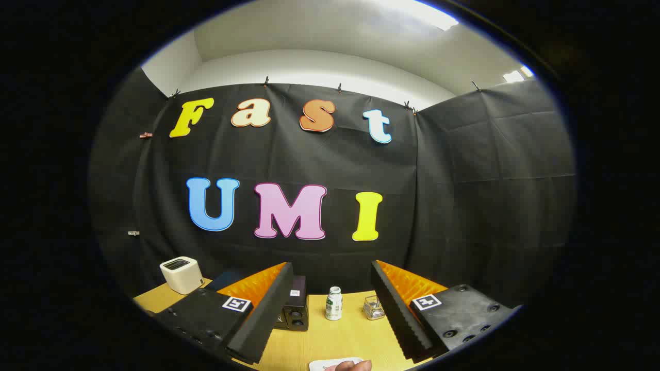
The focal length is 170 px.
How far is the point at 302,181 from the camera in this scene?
836mm

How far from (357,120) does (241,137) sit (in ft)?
2.27

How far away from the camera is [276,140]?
821mm

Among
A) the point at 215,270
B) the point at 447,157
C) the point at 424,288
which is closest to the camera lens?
the point at 424,288

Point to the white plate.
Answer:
[334,364]

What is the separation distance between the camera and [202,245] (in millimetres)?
666

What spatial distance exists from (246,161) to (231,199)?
238 mm

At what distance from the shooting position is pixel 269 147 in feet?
2.67

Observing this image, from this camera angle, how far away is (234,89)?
2.553 ft

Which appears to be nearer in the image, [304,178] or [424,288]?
[424,288]

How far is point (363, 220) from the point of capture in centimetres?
89.2

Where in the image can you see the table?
(340,335)

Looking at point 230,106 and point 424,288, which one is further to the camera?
point 230,106

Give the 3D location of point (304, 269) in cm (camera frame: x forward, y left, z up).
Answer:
(78.7, 15.6, -45.9)

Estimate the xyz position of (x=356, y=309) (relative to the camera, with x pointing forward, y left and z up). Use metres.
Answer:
(0.559, -0.096, -0.589)

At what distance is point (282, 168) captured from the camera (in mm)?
820

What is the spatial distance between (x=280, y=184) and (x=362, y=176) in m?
0.44

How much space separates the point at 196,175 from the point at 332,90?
3.386ft

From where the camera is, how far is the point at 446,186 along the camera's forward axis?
82.9cm
